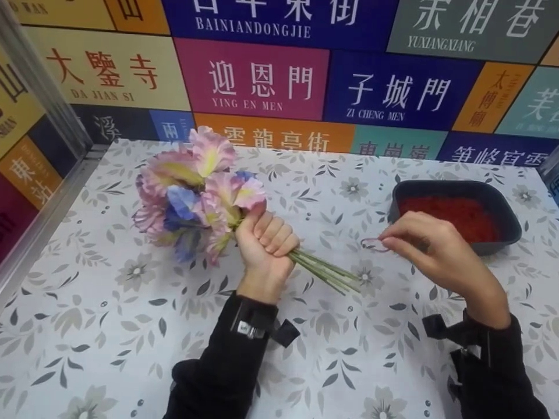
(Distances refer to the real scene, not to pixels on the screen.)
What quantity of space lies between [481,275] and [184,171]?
0.41 metres

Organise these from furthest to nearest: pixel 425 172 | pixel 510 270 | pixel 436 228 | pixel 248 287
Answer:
1. pixel 425 172
2. pixel 510 270
3. pixel 248 287
4. pixel 436 228

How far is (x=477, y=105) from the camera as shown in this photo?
0.64 metres

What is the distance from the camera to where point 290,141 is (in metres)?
0.76

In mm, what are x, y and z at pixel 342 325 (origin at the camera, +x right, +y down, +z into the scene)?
(106, 196, 509)

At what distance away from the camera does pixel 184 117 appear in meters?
0.75

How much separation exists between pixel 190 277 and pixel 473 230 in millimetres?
560

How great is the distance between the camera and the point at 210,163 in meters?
0.46

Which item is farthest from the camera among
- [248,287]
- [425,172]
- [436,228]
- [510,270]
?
[425,172]

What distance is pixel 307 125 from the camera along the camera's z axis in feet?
2.40

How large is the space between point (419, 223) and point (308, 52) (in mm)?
414

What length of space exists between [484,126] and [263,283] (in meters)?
0.63

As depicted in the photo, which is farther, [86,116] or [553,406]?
[86,116]

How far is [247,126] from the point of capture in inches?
29.56

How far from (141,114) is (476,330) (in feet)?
2.56

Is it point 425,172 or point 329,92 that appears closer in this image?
point 329,92

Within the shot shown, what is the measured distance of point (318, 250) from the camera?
23.54 inches

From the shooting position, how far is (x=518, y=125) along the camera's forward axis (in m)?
0.66

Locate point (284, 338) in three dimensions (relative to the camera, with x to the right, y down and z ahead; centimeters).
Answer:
(0.7, 15.6, 37.0)

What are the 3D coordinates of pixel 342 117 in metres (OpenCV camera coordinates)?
(0.146, -0.212, 0.702)

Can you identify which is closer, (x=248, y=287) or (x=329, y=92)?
(x=248, y=287)

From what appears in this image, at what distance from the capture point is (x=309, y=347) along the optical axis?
0.49m

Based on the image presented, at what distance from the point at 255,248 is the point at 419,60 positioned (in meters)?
0.49
